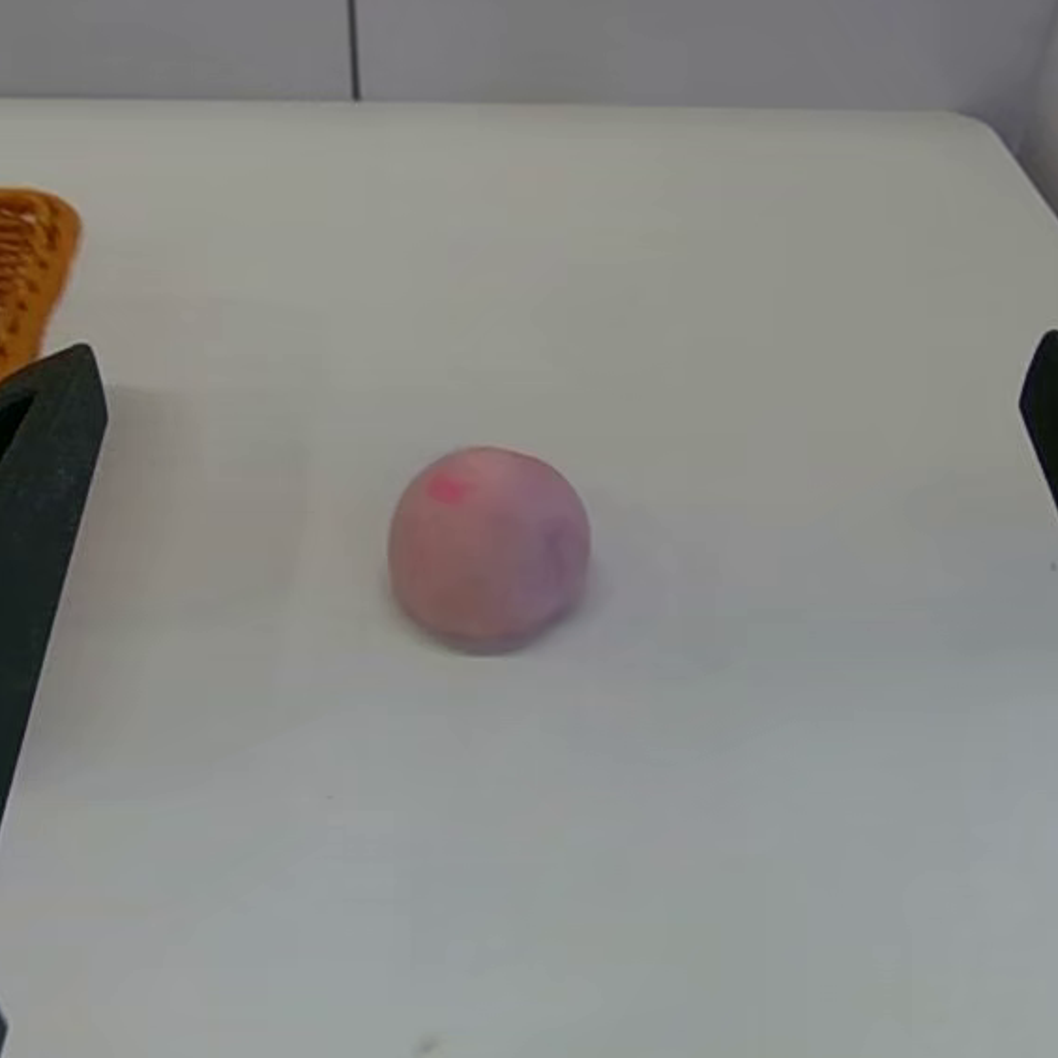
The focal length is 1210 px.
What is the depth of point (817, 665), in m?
0.344
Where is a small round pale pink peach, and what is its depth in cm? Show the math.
Pixel: (485, 547)
Endpoints: (386, 550), (590, 550)
Span in pixels = 590 − 386 = 204 px
Real span ≈ 5.8 cm
Distance from the camera = focal length × real span ÷ span in pixels = 1210 × 5.8 ÷ 204 = 34.4 cm
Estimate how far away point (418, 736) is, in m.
0.327
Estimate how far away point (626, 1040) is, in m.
0.261
